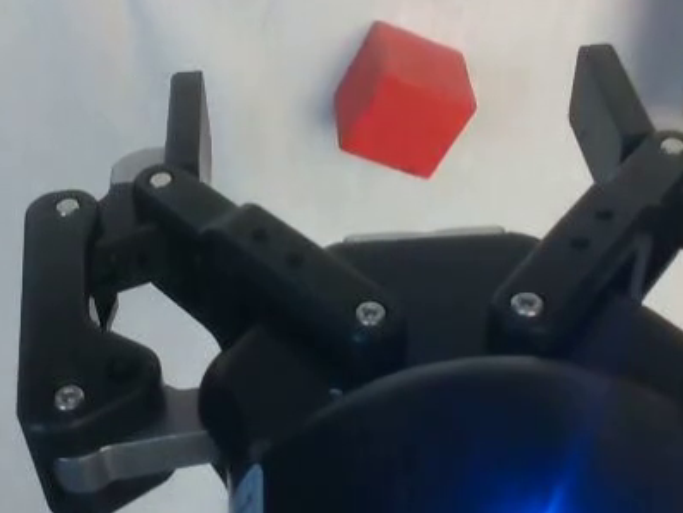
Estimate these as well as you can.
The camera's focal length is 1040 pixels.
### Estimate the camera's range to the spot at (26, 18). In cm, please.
Approx. 50.5 cm.

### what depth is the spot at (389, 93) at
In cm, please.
Approx. 49.0 cm.

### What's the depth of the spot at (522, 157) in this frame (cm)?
Approx. 58.0 cm.

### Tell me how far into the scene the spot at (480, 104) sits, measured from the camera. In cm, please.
Approx. 55.6 cm.

